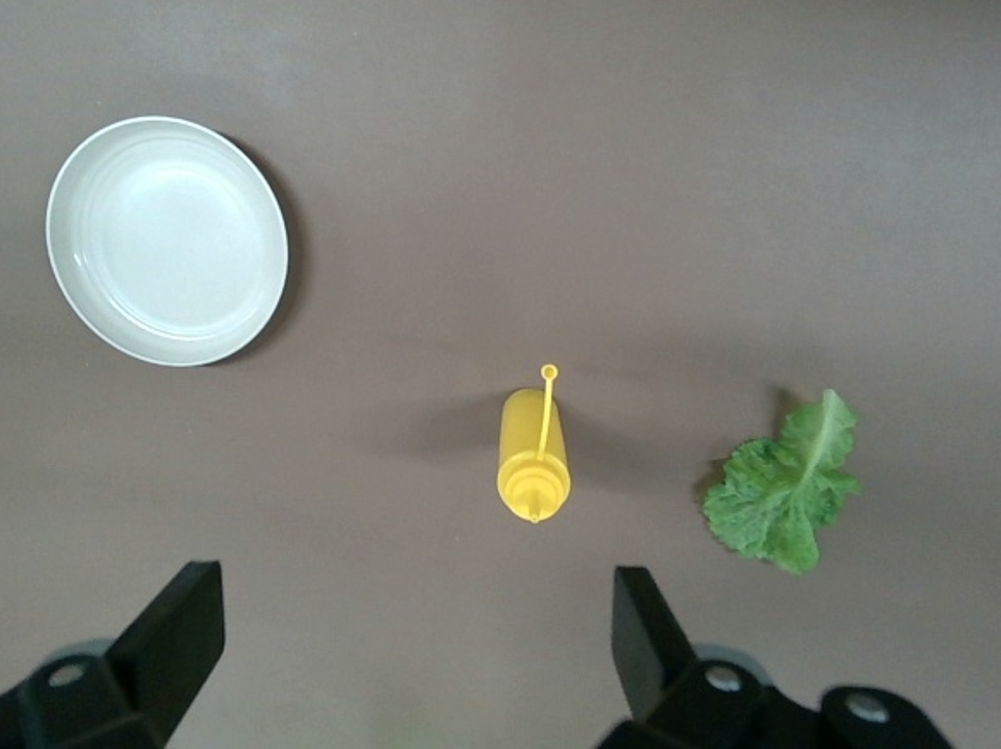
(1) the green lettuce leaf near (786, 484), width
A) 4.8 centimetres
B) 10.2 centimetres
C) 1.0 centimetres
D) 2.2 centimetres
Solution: B
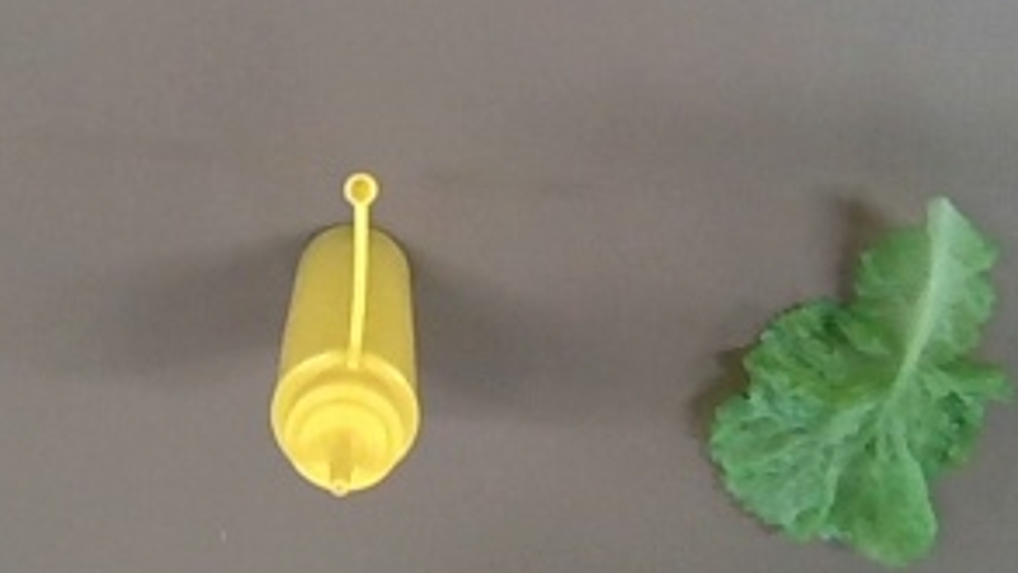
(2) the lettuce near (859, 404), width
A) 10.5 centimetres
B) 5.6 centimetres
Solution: A
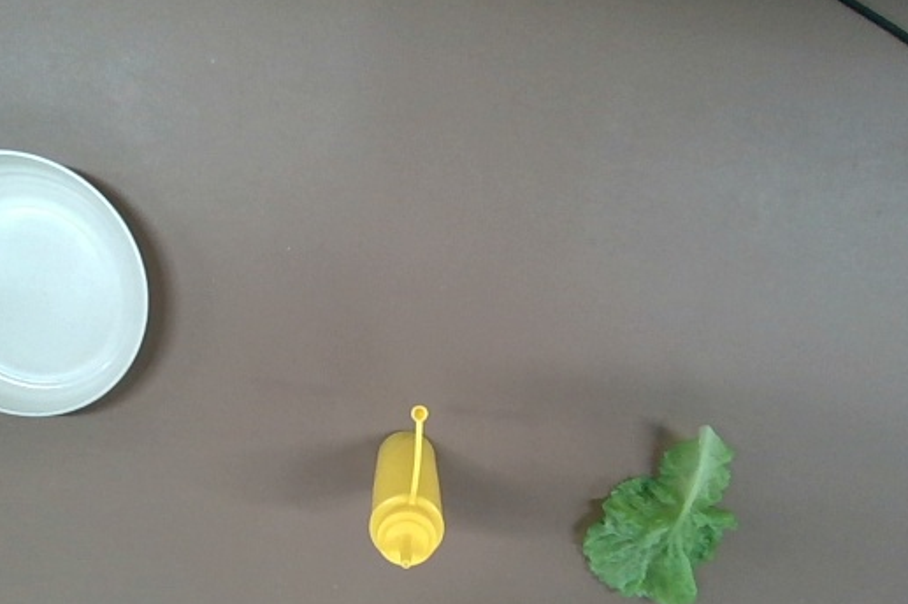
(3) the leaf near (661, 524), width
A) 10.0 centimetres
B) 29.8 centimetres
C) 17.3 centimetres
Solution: A
